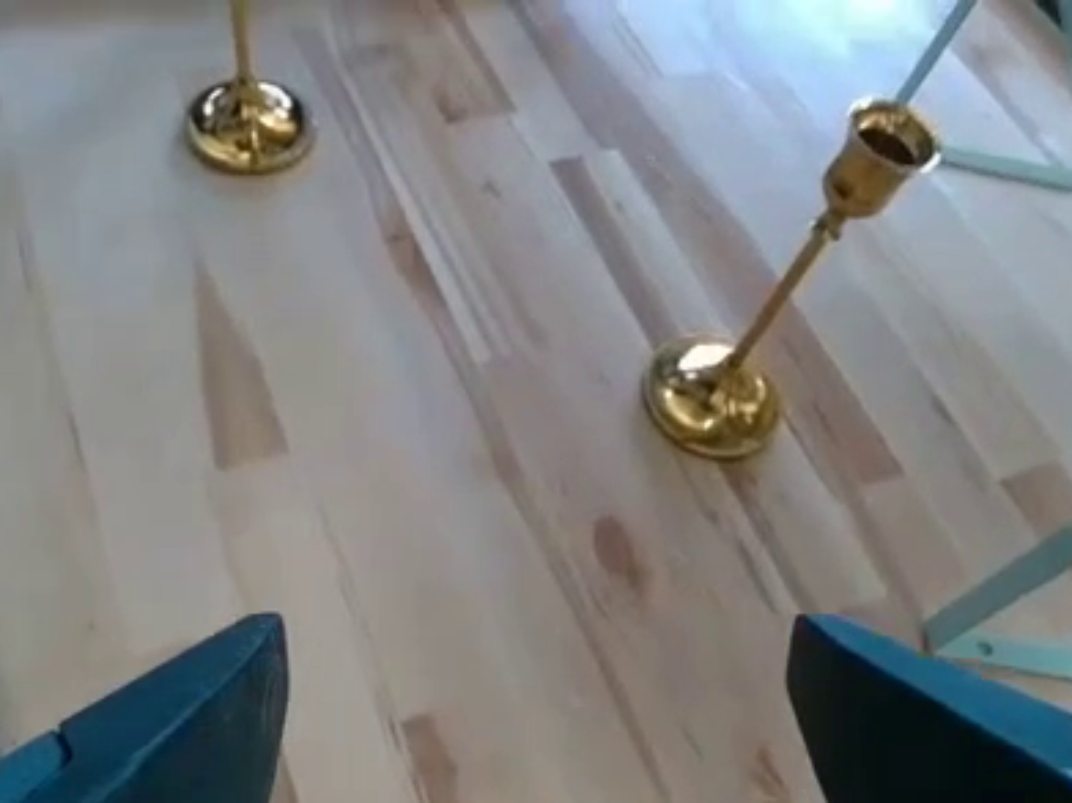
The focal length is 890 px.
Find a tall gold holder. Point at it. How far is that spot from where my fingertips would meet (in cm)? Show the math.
Where the fingertips would meet: at (558, 645), depth ≈ 10.9 cm
Tall gold holder: at (714, 406), depth ≈ 40.8 cm
Ahead = object depth − fingertip depth = 40.8 − 10.9 = 29.9 cm
Right of the fingertips ≈ 10.1 cm
Down from the fingertips ≈ -5.9 cm
Total distance = √(ahead² + right² + down²) = √(29.9² + 10.1² + (-5.9)²) = 32.1 cm
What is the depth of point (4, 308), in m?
0.401
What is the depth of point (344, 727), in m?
0.335
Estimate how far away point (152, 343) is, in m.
0.401
